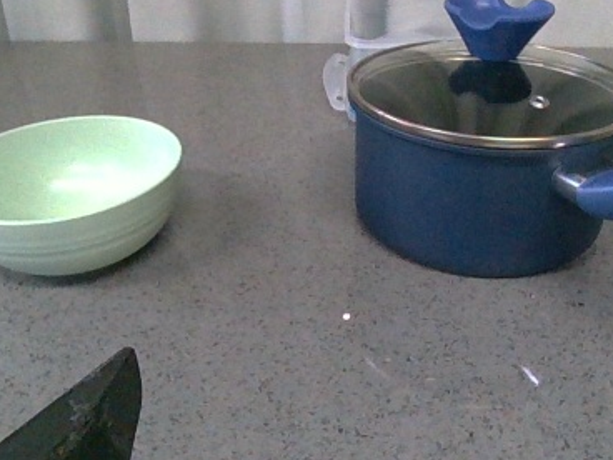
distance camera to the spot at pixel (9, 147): 16.7 inches
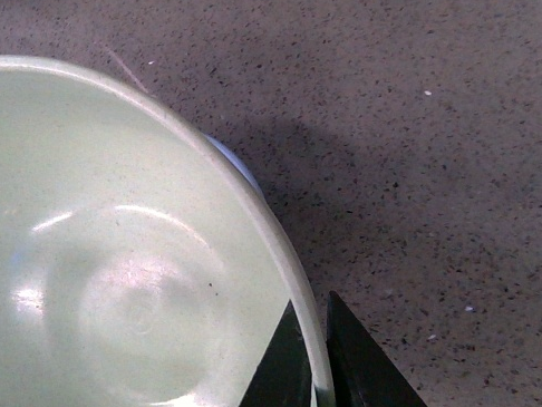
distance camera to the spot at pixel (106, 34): 12.6 inches
